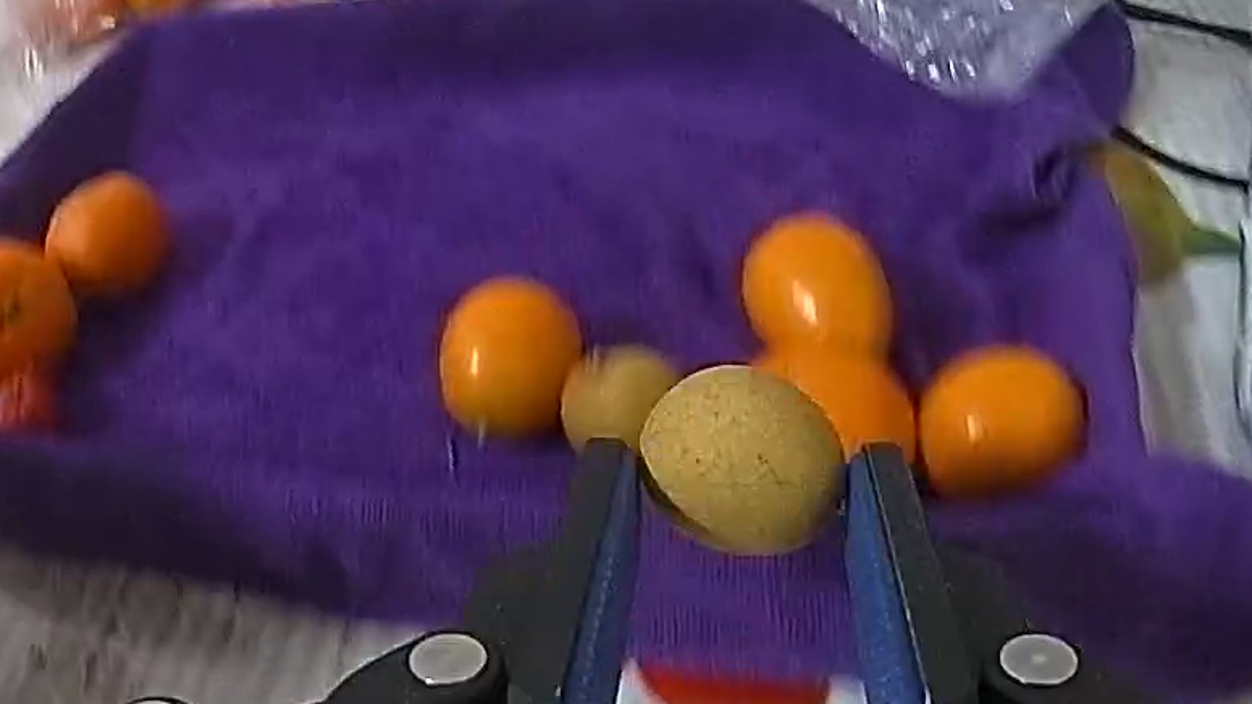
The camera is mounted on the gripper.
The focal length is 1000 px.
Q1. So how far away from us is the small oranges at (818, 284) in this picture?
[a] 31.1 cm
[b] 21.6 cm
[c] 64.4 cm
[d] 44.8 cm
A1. [b] 21.6 cm

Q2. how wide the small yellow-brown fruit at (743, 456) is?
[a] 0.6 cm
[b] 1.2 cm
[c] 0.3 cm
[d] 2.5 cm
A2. [d] 2.5 cm

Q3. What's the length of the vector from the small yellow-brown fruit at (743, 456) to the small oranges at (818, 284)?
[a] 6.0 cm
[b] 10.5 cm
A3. [b] 10.5 cm

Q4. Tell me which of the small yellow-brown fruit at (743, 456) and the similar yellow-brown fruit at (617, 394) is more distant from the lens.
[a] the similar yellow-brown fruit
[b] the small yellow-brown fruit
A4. [a] the similar yellow-brown fruit

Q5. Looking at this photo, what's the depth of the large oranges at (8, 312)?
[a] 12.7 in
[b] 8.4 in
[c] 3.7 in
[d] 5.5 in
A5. [b] 8.4 in

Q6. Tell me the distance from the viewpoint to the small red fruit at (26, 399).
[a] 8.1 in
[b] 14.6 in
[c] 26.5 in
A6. [a] 8.1 in

